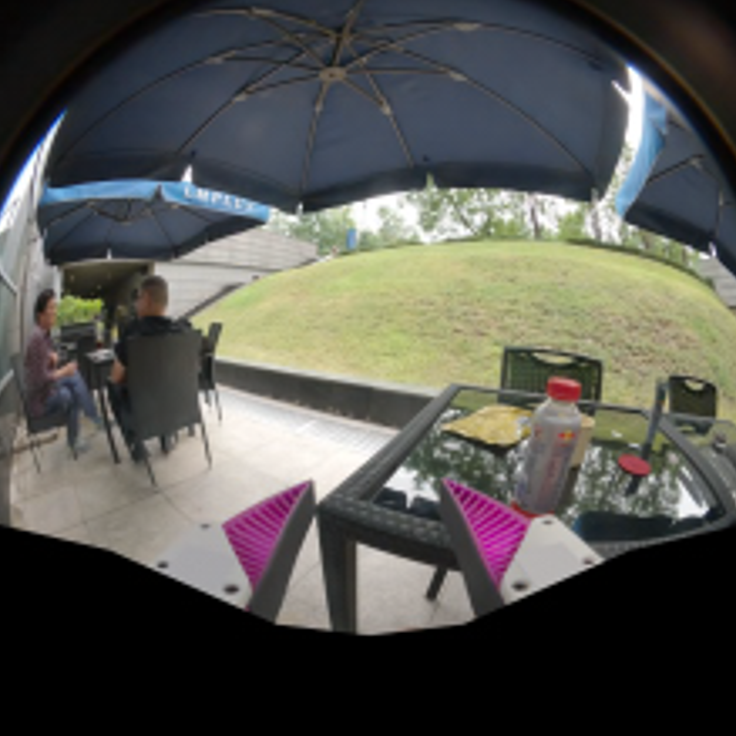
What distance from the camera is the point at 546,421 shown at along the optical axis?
0.266 m

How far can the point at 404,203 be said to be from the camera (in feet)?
17.422

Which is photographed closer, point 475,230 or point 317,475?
point 317,475

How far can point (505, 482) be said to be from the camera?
39.2cm

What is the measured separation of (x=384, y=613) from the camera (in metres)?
0.720

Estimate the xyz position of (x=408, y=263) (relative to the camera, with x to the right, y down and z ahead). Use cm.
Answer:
(75.3, -195.5, 524.5)

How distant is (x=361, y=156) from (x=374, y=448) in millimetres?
2160

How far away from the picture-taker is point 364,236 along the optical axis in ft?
19.568

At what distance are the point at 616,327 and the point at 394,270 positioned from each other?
12.783ft

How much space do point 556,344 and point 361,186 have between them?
2735 millimetres

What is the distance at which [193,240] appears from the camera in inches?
121.36

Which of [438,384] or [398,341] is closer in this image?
[438,384]

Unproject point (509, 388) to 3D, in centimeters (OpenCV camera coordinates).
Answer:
(58.0, 8.2, 111.1)

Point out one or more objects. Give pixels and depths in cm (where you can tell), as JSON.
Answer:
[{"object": "grassy slope", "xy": [465, 304], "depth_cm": 393.3}, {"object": "large dark umbrella", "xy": [347, 78]}, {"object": "blue umbrella", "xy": [146, 213], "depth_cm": 237.0}, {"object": "clear plastic bottle", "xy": [552, 448]}, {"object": "glass-topped table", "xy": [415, 482]}]

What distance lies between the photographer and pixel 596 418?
0.656 meters

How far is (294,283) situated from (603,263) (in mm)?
6307

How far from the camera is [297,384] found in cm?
288.0

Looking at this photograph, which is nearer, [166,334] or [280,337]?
[166,334]
